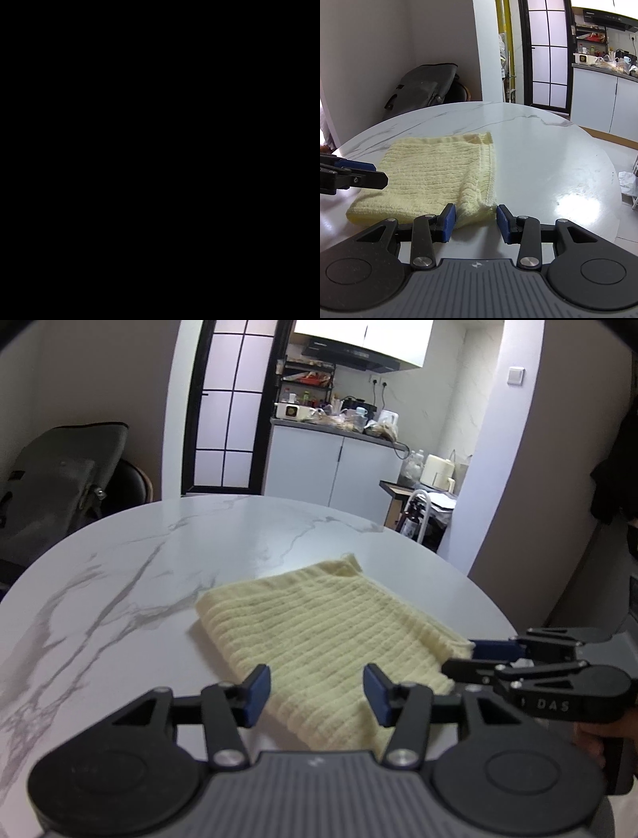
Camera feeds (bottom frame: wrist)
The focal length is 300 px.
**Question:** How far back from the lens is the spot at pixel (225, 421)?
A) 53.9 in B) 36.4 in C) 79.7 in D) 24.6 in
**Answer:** C

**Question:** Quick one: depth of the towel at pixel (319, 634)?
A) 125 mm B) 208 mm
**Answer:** B

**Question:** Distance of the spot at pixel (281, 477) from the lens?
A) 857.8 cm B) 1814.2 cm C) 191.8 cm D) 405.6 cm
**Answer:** C

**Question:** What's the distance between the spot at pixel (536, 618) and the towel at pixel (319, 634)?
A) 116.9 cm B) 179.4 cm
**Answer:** B

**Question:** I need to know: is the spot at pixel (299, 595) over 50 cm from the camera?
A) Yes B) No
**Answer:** B

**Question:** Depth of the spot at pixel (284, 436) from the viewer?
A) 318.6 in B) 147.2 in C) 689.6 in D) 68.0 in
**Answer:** D

